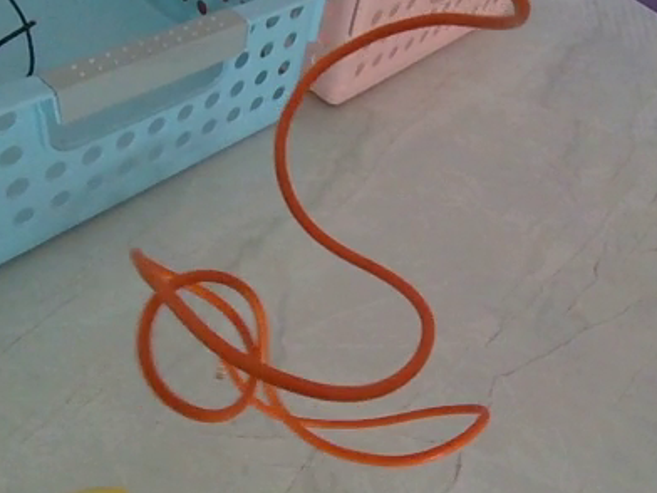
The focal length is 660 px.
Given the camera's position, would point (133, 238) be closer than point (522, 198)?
Yes

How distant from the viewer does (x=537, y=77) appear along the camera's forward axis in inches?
16.80

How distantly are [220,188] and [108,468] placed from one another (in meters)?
0.137

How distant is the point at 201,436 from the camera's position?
23.6cm

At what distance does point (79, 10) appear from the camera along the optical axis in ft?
1.223

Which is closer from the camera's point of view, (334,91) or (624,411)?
(624,411)

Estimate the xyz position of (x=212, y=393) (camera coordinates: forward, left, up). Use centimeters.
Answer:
(24.7, 4.3, -5.4)

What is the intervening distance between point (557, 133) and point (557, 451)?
21.1 cm

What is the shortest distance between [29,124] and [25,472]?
0.368 feet

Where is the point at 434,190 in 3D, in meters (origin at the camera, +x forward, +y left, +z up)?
(0.339, -0.056, 0.029)

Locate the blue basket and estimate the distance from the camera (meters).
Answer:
(128, 121), 0.257 meters

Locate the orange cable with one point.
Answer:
[389,277]

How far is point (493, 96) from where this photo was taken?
15.89 inches

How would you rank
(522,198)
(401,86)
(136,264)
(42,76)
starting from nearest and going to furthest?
(42,76), (136,264), (522,198), (401,86)

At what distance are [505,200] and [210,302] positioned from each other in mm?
165

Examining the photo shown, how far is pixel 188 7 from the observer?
371 millimetres

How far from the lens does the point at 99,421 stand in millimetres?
234

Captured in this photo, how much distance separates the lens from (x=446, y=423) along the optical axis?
10.01 inches

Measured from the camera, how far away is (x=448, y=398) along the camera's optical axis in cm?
26.1
